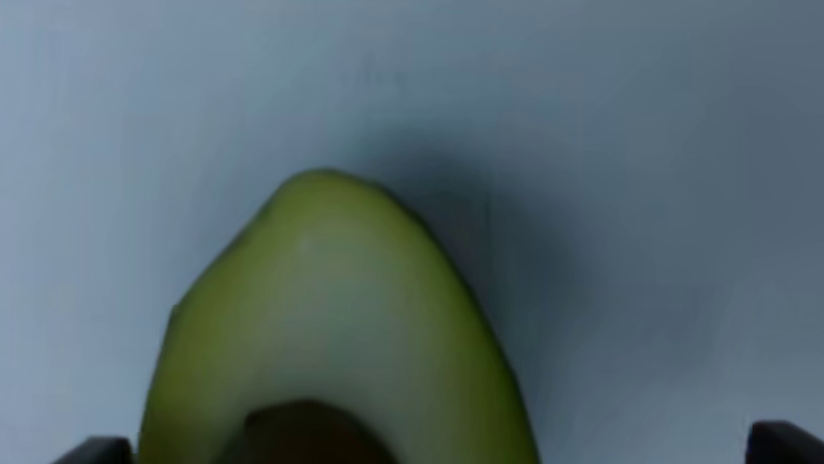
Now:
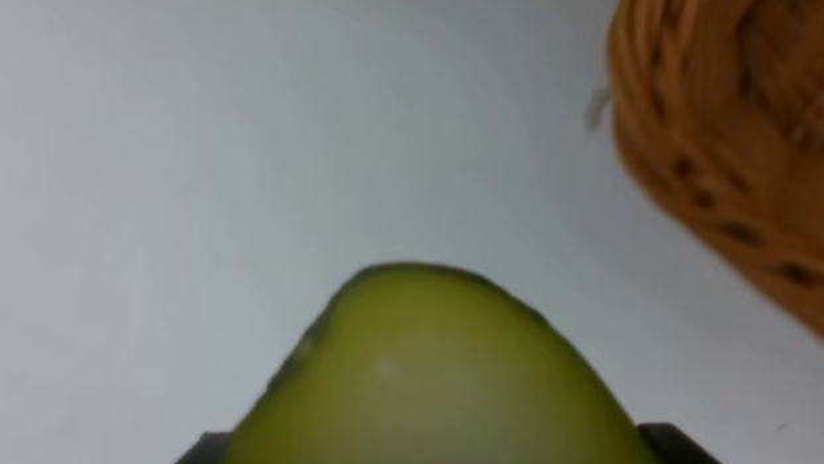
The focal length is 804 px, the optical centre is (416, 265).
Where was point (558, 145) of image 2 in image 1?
out of view
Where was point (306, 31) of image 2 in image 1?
out of view
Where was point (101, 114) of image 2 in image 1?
out of view
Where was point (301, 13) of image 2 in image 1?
out of view
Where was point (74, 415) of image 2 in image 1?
out of view
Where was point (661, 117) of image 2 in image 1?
out of view
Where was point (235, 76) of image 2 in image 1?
out of view
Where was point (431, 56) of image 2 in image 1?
out of view
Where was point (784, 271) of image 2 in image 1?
out of view
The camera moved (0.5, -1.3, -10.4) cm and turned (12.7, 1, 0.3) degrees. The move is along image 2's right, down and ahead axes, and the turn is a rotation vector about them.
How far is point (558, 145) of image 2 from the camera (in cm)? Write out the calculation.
In image 1: out of view, so can't triangulate
Estimated depth ≈ 24.0 cm
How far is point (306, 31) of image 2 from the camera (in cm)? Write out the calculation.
In image 1: out of view, so can't triangulate
Estimated depth ≈ 23.6 cm
